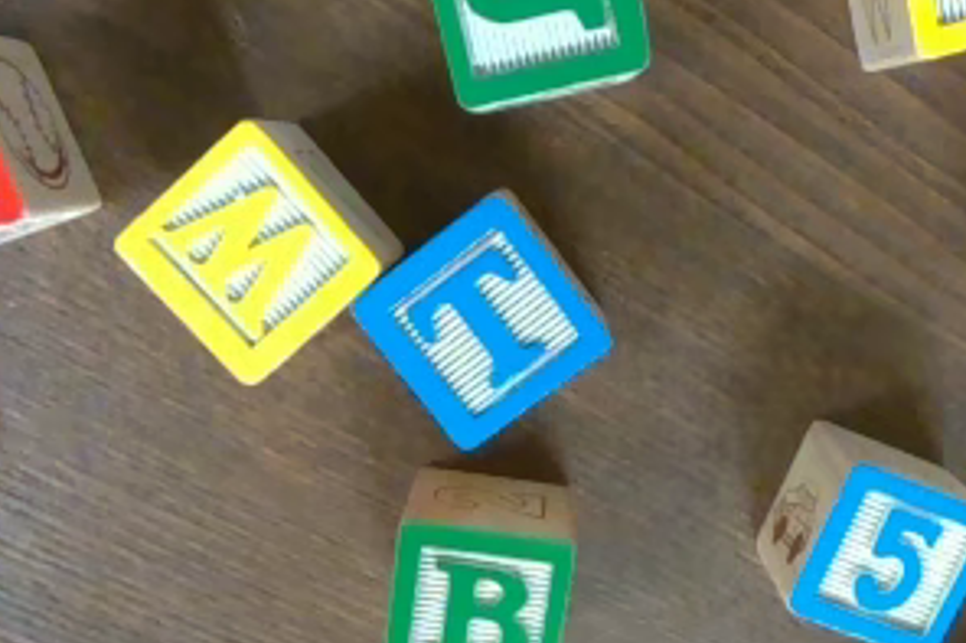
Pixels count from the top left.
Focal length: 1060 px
Prompt: To place a cup beside the blue-topped block located at (481,321) on the side away from the yellow block located at (249,256), should it go right or left of the blue-topped block located at (481,321) in the image?
Response: right

Prompt: If a text caption were centered exactly between the yellow block located at (249,256) and the blue-topped block located at (481,321), on which side of the caption would the blue-topped block located at (481,321) be: right or left?
Response: right

